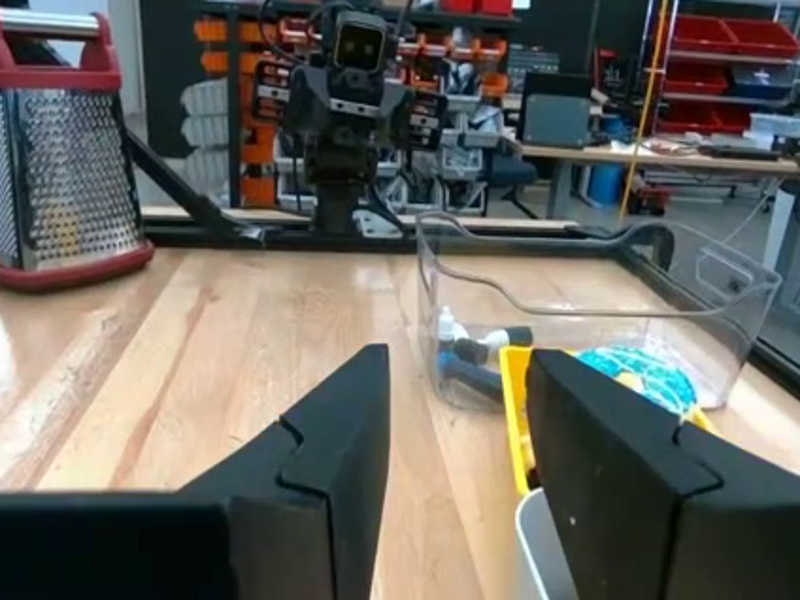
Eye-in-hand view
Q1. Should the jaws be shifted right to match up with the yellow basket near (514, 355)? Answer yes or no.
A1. Yes

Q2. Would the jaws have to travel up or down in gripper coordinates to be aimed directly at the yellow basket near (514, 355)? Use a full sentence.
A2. For pointing at the yellow basket near (514, 355), the required vertical shift in the gripper's own frame is down.

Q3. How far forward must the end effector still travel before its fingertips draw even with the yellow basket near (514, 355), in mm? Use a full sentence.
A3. For the fingertips to be even with the yellow basket near (514, 355), the arm must advance 262 mm.

